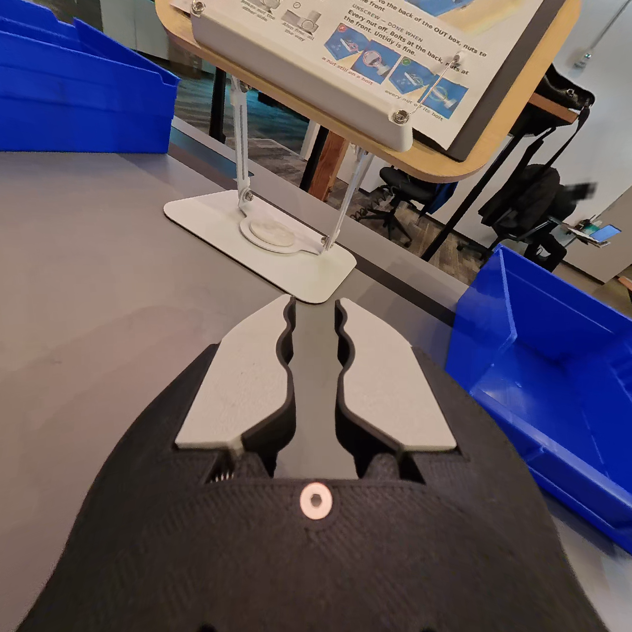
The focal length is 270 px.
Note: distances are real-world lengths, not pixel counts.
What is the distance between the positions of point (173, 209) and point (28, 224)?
0.421 ft

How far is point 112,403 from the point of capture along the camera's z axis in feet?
0.508

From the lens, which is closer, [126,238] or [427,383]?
[427,383]

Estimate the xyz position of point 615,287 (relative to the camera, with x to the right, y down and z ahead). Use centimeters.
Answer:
(559.3, -52.5, 494.9)

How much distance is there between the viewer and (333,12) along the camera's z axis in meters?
0.233

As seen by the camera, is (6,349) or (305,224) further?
(305,224)

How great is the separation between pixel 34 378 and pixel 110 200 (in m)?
0.222

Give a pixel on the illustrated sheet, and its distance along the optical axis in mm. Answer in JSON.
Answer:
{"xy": [393, 50], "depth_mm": 226}

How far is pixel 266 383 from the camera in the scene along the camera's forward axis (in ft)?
0.262

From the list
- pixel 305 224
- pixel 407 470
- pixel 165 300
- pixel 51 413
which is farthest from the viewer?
pixel 305 224

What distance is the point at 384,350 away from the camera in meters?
0.093

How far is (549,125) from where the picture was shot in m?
1.179

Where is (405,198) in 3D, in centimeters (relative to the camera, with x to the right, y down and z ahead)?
(89.2, -116.7, 263.7)

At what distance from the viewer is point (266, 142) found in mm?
3799

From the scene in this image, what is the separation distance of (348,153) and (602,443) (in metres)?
4.063

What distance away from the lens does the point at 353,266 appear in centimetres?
38.2

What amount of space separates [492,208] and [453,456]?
3.373 metres

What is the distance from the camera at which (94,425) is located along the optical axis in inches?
5.69
